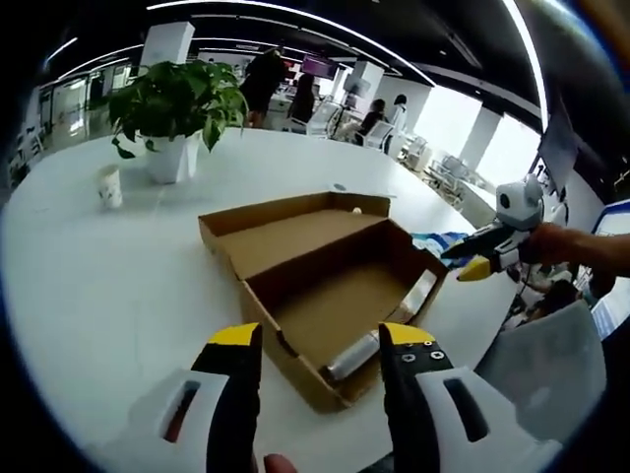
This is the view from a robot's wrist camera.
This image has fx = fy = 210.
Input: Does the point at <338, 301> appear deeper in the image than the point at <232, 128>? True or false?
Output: False
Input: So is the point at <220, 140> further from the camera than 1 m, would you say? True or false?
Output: False
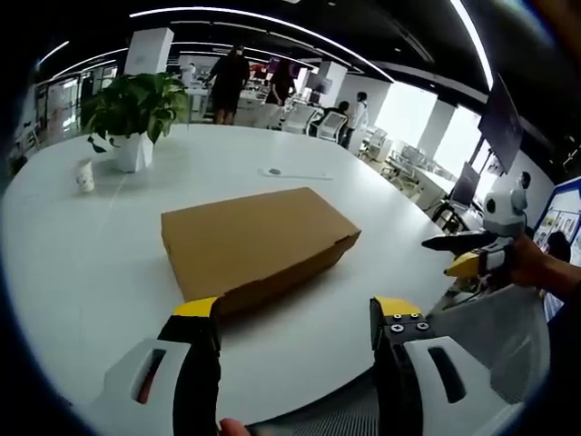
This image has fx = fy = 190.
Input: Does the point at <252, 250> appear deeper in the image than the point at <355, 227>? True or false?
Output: False
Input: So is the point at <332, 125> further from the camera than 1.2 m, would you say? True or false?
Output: True
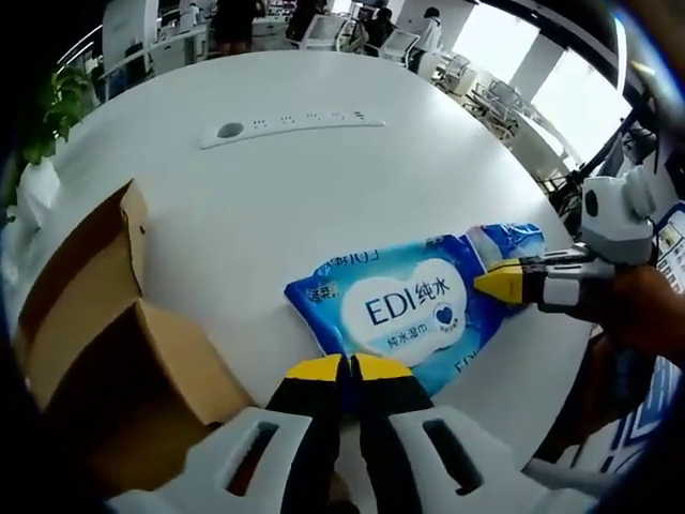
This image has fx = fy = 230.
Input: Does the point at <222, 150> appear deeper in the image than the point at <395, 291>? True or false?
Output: True
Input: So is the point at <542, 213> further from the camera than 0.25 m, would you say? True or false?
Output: True
